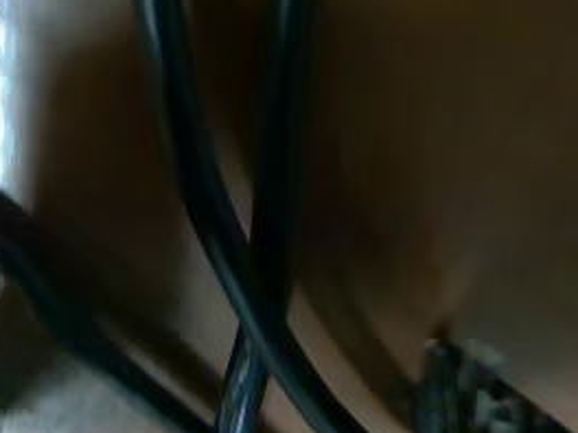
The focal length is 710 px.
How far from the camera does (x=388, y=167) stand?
0.286 ft

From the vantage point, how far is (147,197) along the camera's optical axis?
8.6 cm

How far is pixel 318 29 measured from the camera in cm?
7.8

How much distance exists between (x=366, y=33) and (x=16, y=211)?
47 millimetres

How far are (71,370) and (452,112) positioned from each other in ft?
0.198

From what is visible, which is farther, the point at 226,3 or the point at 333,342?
the point at 333,342

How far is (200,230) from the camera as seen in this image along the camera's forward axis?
8.5cm

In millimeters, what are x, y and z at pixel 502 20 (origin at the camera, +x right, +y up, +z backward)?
(23, 22, -80)

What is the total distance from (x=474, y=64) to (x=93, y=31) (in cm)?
4.3

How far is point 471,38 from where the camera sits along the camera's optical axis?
0.081 meters

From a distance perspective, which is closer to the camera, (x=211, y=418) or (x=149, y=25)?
(x=149, y=25)

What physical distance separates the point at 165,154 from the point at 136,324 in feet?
0.084

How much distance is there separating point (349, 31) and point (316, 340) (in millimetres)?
42

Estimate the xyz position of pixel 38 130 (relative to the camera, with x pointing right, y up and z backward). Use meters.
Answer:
(-0.029, 0.010, -0.080)

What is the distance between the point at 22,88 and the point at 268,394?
0.178 feet

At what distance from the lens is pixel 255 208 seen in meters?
0.086

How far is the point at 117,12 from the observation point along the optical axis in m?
0.074

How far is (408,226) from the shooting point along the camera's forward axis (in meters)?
0.092

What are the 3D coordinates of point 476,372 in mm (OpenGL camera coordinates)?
(23, -19, -95)

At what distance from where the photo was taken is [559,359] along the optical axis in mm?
105

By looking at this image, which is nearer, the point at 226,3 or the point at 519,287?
the point at 226,3
